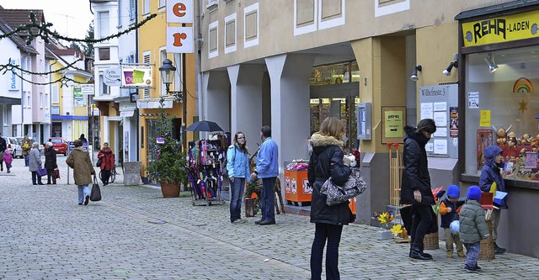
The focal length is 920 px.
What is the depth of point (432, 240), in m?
12.445
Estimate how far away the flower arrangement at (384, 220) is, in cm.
1397.7
